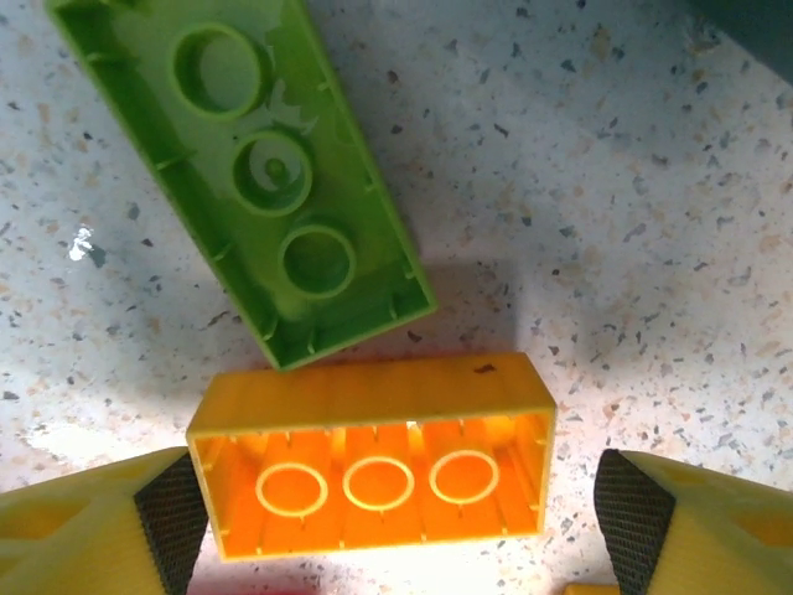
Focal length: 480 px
Since the green lego at <224, 93> won't move, the yellow lego at <359, 455> must go to the left in the image to meet it.
the on-screen vertical direction for getting the yellow lego at <359, 455> to the green lego at <224, 93> is up
